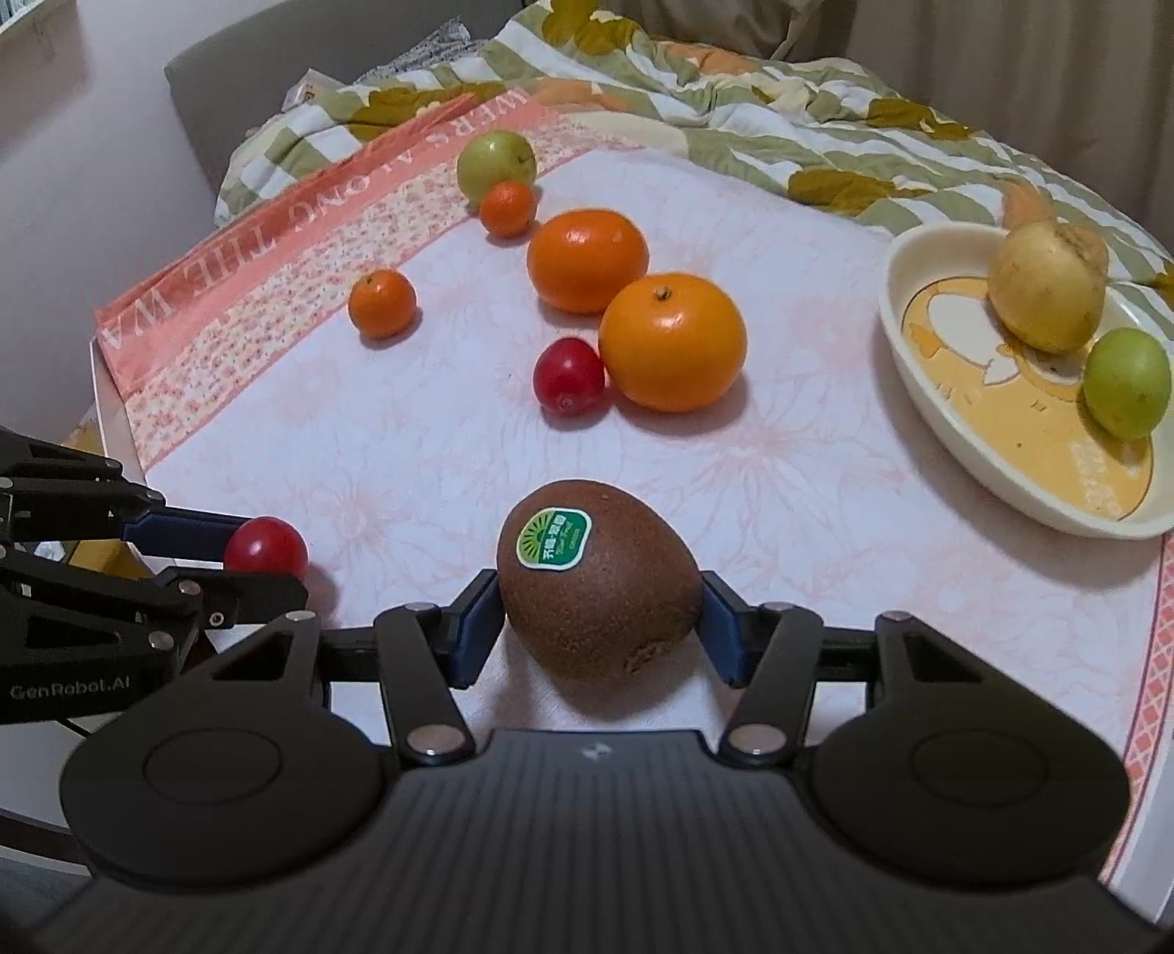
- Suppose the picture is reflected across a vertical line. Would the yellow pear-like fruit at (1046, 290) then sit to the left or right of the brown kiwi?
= left
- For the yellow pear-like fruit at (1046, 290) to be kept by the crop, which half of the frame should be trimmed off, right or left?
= left
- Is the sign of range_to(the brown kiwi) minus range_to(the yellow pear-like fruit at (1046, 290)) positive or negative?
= negative
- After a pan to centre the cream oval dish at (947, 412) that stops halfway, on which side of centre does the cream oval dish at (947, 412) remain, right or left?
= right
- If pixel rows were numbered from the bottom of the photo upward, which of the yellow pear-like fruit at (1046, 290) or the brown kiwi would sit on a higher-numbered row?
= the yellow pear-like fruit
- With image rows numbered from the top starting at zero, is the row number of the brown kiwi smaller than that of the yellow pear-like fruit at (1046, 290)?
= no
